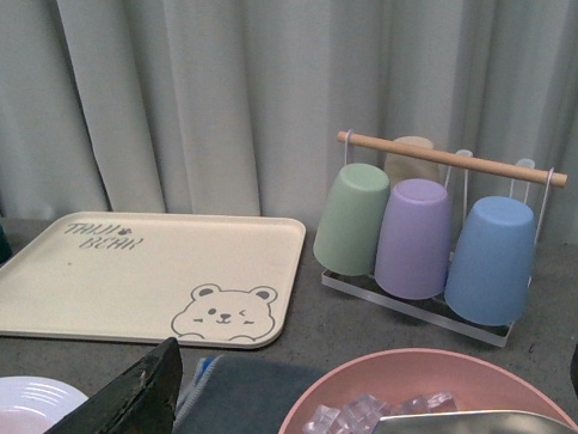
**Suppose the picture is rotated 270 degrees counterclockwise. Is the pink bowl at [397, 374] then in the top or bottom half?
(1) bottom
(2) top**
(1) bottom

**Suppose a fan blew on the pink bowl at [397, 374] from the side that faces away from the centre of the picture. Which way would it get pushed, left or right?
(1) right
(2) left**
(2) left

